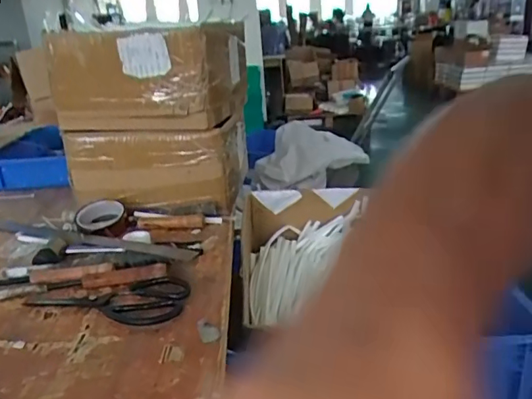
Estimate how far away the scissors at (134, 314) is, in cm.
72.6
